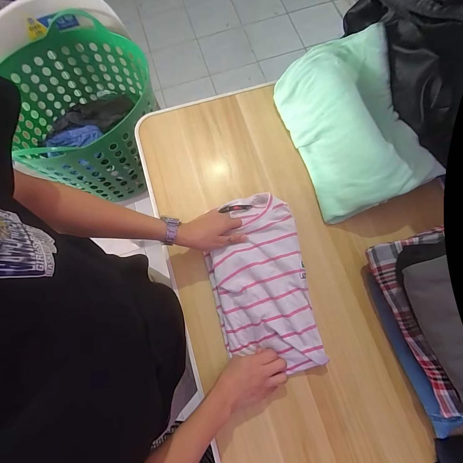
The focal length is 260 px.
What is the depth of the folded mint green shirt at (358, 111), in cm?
50.0
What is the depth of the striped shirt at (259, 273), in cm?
46.4
